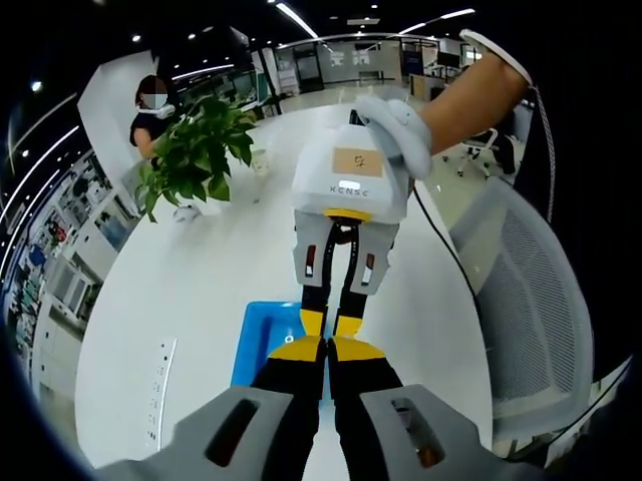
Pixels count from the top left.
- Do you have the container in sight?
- yep
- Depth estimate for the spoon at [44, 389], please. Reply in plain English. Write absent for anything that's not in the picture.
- absent
